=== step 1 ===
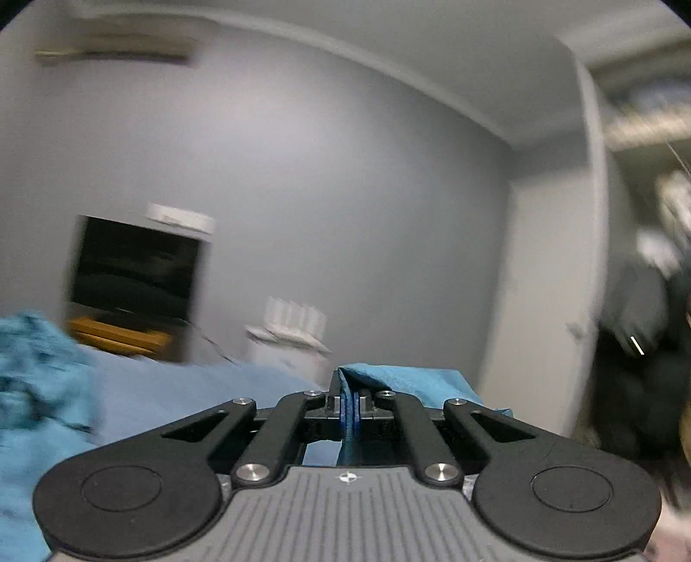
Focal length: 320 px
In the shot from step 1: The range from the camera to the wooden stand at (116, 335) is 1.5 m.
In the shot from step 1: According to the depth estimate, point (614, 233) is 1.5 m from the camera.
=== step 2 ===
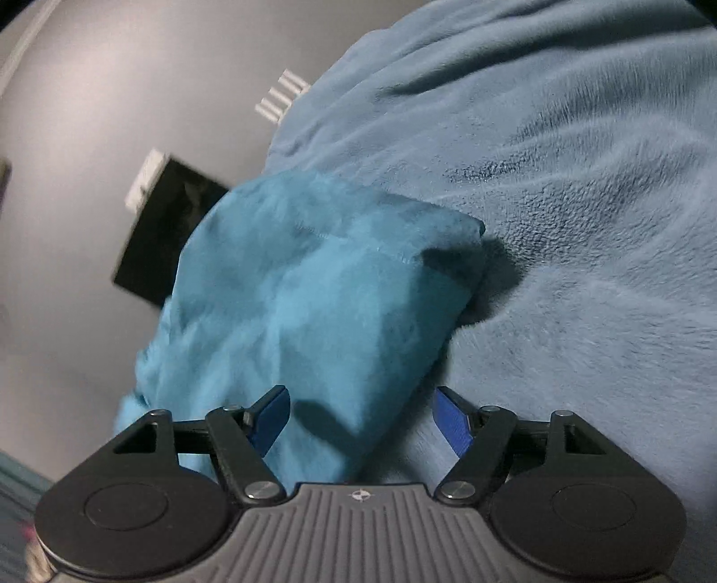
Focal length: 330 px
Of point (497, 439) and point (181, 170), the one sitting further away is point (181, 170).
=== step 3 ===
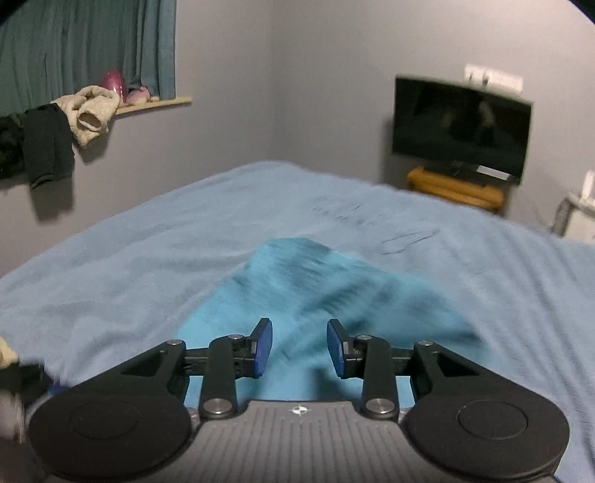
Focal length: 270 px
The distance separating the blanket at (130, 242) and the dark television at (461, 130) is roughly 1.5 m.
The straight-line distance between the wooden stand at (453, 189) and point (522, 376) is 1.2 m.
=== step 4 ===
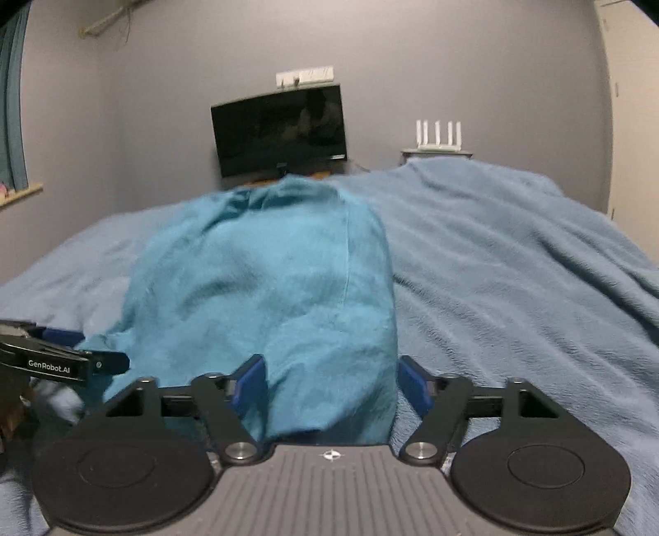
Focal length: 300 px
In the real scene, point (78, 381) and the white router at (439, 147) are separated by 2.0 m, point to point.
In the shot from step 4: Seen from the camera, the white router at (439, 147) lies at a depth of 1.7 m.
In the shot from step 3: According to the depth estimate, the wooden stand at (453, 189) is 1.2 m from the camera.
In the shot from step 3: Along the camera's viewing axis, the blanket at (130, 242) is 0.5 m out.
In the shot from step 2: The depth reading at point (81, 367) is 1.9 m.
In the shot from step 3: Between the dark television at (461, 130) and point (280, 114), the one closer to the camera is the dark television at (461, 130).
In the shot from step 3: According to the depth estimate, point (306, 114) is 1.9 m from the camera.
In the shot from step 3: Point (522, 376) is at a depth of 0.2 m.
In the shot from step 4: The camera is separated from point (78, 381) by 0.2 m.
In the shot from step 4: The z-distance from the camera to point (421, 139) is 1.8 m.
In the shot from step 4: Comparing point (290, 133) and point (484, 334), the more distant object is point (290, 133).
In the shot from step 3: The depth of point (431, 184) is 1.3 m.
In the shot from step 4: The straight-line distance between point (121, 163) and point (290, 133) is 1.4 m.
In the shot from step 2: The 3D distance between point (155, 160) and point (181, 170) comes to 0.3 m.
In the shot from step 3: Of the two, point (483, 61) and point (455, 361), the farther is point (483, 61).
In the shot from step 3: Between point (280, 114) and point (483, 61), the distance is 1.5 m.
